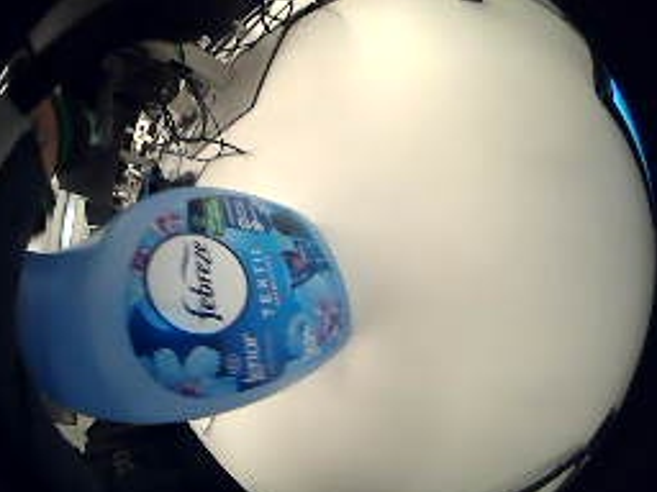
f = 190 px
When the spot at (450, 213) and the spot at (352, 306) are compared by distance to the camera, the closer is the spot at (450, 213).
When the spot at (375, 203) and the spot at (468, 347) are compared by distance to the camera, the closer is the spot at (468, 347).
The depth of the spot at (399, 231) is 9.3 cm.
From where the picture was taken, the spot at (409, 193) is about 9.2 cm away.
A string stretched from the spot at (409, 219) to the spot at (409, 193) would measure 1.3 cm.
Along the camera's viewing axis, the spot at (409, 219) is 9.1 cm out.
